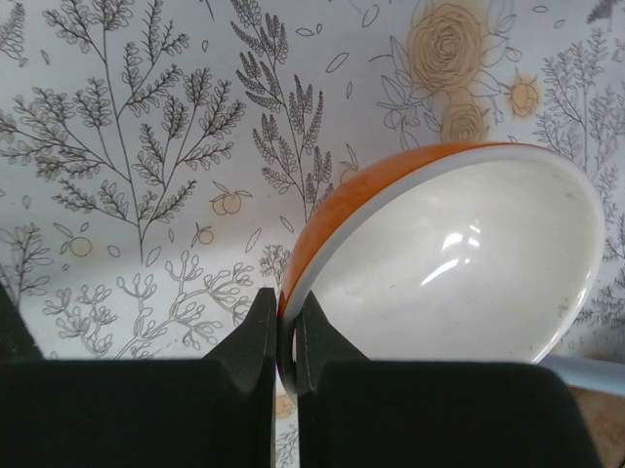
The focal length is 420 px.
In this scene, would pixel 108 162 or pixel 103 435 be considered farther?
pixel 108 162

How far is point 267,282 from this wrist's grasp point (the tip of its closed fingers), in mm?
70

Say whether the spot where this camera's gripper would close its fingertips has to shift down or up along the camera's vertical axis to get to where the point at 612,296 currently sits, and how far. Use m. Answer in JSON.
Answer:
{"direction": "down", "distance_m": 0.026}

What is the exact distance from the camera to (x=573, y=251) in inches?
6.08

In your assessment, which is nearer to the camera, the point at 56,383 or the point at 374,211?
the point at 56,383

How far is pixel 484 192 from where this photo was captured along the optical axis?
156 mm

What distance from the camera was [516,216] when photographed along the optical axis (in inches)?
6.25

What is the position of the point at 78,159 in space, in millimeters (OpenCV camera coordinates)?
(-97, -31, 170)

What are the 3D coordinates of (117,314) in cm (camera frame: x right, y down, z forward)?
(-9.4, 3.9, 19.7)

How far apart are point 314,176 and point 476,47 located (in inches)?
4.06

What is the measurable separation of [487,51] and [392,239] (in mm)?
119

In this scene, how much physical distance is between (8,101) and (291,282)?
0.135m

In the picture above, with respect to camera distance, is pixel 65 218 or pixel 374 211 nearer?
pixel 374 211

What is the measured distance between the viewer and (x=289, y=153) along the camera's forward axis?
19.8cm

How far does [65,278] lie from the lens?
18.4 centimetres

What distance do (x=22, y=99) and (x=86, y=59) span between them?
0.095 feet

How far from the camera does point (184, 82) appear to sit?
6.84 inches

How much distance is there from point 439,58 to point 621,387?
0.561ft

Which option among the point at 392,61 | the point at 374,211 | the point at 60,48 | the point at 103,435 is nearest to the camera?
the point at 103,435

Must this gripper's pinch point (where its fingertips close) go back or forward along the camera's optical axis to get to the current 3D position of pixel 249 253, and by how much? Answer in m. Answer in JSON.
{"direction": "forward", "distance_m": 0.060}

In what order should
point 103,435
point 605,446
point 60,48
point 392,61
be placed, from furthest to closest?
point 605,446
point 392,61
point 60,48
point 103,435

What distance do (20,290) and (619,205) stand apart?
349mm

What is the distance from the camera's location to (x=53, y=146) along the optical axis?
166mm

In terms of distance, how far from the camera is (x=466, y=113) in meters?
0.221

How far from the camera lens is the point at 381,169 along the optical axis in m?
0.123

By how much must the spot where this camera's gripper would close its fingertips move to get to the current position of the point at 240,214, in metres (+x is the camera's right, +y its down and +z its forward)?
(-0.027, -0.029, 0.052)

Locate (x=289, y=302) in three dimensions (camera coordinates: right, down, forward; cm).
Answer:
(-0.6, 1.8, 11.2)
